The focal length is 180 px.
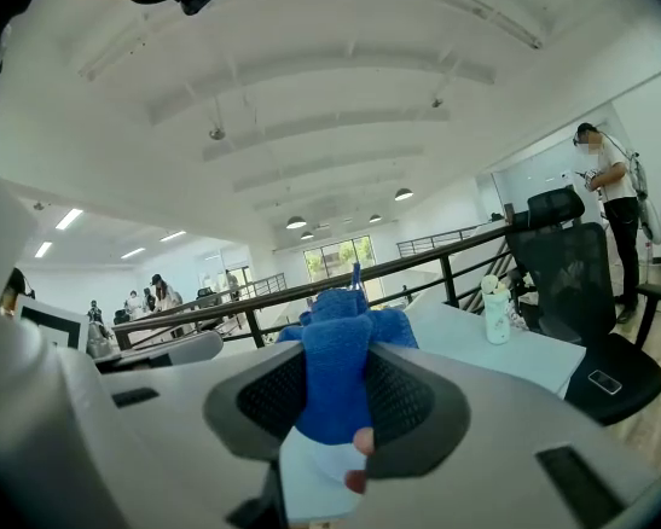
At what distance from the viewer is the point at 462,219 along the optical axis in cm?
420.0

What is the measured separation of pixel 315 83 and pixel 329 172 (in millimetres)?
2651

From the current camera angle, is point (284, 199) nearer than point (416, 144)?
No

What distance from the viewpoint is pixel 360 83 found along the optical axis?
7.071 ft

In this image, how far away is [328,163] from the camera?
4382 mm

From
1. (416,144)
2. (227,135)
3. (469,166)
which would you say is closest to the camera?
(227,135)

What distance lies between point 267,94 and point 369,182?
14.393ft

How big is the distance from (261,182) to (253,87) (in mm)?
2814

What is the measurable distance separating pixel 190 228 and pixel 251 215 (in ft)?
9.795

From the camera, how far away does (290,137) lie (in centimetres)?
314.1

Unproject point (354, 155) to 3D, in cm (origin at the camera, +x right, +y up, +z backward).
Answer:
(64.5, 293.1, -430.4)

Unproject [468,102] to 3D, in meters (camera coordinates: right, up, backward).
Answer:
(3.047, 3.512, -2.416)

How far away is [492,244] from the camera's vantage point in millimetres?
2529

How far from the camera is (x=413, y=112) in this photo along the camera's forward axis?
3023 mm

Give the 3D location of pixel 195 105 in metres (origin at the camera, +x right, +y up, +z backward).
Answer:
(-1.840, 2.064, -1.528)

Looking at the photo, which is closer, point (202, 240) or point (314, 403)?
point (314, 403)

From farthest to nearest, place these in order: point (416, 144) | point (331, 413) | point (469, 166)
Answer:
point (416, 144) → point (469, 166) → point (331, 413)

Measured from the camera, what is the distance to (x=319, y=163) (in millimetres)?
4337

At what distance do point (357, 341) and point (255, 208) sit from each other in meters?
6.396

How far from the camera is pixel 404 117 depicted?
3.084 metres

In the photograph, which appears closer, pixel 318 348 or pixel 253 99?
pixel 318 348

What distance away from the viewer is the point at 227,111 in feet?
6.644

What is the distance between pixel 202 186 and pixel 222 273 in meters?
3.017
